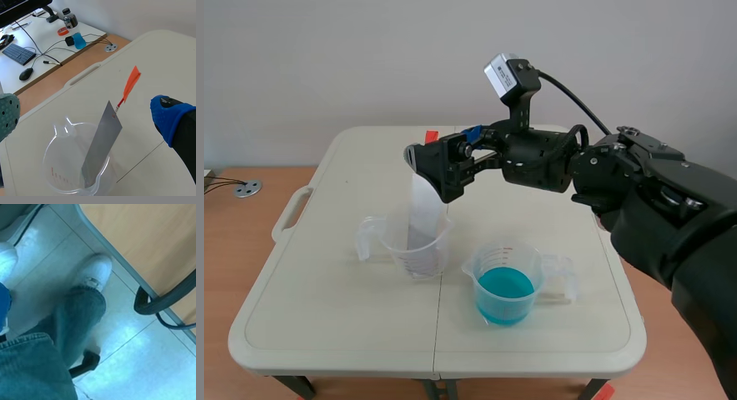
distance camera to the spot at (x=193, y=231)	35 cm.
depth reading for the spot at (x=75, y=299)	95 cm.
the spot at (x=151, y=385) depth value	125 cm.
excess range of the spot at (x=32, y=285) relative to the spot at (x=54, y=393)	50 cm.
range to the spot at (x=114, y=210)	34 cm.
dist the spot at (x=193, y=231) to the spot at (x=78, y=261)	79 cm.
